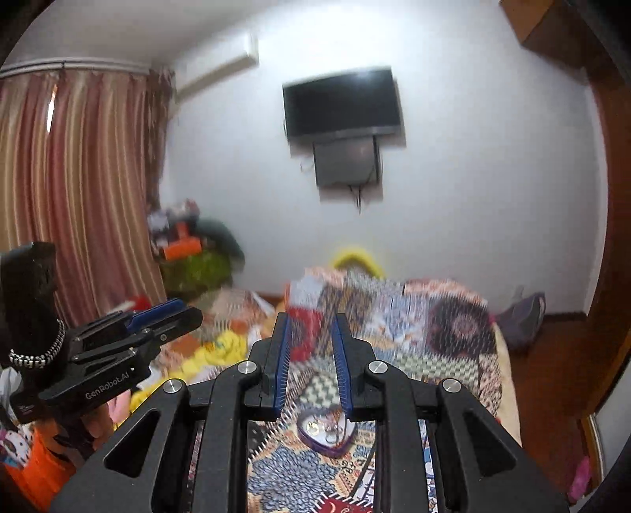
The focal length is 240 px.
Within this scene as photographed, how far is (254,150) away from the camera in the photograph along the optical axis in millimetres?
1617

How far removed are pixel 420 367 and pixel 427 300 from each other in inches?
11.43

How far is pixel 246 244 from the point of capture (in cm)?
189.2

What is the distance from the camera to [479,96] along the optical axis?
943 millimetres

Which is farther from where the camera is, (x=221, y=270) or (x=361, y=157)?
(x=221, y=270)

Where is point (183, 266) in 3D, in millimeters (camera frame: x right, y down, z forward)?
(-895, 37, 1595)

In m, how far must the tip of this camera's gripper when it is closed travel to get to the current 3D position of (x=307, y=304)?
0.700

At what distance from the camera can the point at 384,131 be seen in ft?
3.988

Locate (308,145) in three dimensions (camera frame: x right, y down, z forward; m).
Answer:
(0.004, -0.754, 1.473)

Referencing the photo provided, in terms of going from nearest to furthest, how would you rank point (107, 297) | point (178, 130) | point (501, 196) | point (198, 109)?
point (501, 196), point (107, 297), point (198, 109), point (178, 130)

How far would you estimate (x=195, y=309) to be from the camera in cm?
17.8

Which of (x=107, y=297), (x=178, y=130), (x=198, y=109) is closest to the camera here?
(x=107, y=297)

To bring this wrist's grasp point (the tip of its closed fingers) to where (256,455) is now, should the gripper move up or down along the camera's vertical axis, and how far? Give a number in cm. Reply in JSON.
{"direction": "down", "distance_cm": 27.8}

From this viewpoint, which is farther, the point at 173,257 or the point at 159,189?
the point at 159,189

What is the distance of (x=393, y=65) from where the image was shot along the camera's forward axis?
42.66 inches

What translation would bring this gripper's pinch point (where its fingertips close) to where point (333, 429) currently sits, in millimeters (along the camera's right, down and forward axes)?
(40, 239, 199)

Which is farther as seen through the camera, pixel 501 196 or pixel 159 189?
pixel 159 189

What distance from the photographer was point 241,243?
190.3 centimetres

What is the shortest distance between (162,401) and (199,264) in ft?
5.730

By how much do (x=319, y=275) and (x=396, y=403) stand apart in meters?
0.898

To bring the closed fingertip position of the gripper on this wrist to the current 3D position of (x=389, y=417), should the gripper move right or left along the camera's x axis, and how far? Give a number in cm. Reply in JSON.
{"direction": "right", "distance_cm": 2.2}

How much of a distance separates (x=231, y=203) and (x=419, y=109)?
4.941 ft

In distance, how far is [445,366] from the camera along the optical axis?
1.817 feet

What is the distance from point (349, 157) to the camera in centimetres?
133.8

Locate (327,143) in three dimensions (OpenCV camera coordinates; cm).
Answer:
(12.1, -71.6, 135.8)

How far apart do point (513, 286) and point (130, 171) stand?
3.012 meters

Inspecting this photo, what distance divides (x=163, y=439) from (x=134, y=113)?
2435 millimetres
